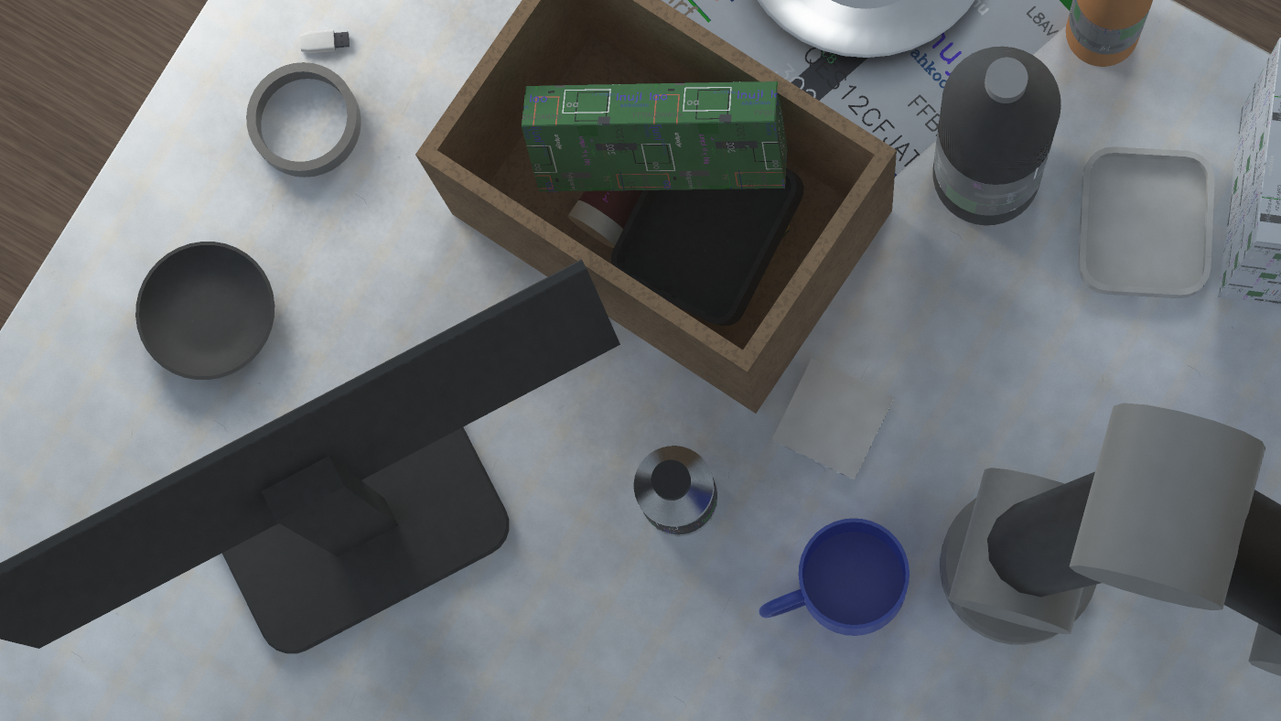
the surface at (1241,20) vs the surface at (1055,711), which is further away The surface at (1241,20)
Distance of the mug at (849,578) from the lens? ~2.44 m
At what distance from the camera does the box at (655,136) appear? ~2.29 m
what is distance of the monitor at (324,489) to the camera ~2.20 m
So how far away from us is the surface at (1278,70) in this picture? ~2.25 m
